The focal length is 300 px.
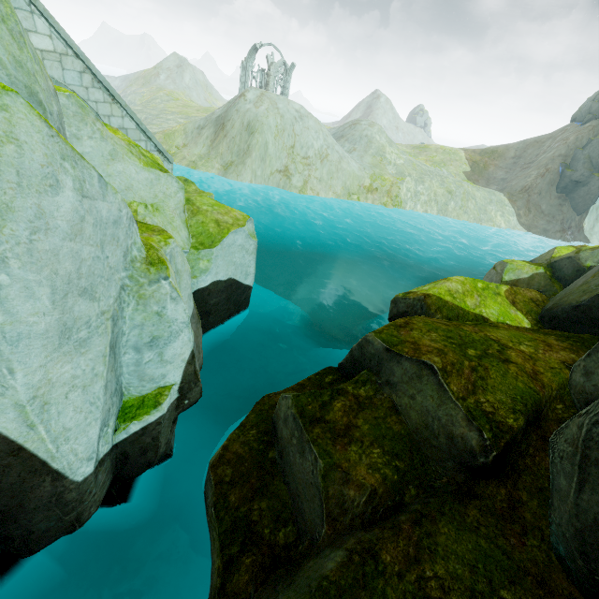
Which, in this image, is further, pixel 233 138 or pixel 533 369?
pixel 233 138

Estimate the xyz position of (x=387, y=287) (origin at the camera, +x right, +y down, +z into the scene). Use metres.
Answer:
(10.05, -1.34, 34.41)

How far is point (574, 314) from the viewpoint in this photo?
10.1 meters

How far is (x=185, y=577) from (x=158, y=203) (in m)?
10.7

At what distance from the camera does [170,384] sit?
697 cm

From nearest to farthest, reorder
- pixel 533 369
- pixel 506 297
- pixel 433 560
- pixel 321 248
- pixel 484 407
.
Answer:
pixel 433 560 → pixel 484 407 → pixel 533 369 → pixel 506 297 → pixel 321 248

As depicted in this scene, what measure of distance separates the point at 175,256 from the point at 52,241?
3.24m

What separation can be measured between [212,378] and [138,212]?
766cm

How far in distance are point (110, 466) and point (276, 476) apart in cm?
353

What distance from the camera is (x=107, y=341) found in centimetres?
515

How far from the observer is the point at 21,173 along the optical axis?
11.1 feet

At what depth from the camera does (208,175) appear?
33719 millimetres

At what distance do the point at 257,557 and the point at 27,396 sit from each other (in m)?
4.94

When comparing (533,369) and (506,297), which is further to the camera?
(506,297)

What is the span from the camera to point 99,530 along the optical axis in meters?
8.23

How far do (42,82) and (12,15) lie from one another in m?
0.81

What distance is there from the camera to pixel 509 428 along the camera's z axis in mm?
5289

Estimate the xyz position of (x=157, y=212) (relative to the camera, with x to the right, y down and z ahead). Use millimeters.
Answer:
(-4635, -2830, 9789)

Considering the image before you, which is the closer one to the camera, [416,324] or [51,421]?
[51,421]

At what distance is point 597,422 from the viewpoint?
3.30 meters

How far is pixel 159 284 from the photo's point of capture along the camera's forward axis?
5793mm

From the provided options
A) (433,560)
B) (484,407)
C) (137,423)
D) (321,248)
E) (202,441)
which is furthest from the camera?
(321,248)

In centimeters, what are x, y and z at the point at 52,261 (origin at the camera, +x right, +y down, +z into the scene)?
(-320, -49, 389)
